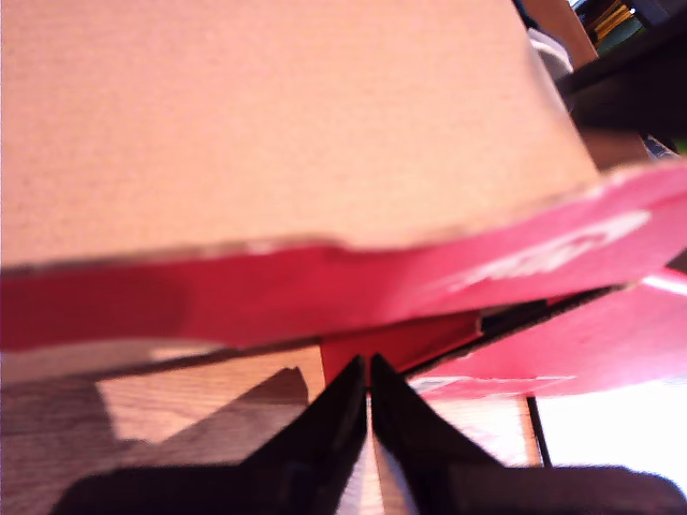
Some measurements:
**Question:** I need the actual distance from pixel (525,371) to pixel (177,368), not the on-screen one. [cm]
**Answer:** I'd say 11.4 cm.

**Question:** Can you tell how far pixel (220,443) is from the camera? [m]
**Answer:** 0.152 m.

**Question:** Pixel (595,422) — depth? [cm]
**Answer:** Looks like 28.9 cm.

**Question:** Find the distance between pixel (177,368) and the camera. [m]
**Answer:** It's 0.155 m away.

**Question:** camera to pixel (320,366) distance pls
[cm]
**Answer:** Depth: 18.9 cm.

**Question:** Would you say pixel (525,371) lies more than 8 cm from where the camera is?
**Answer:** yes

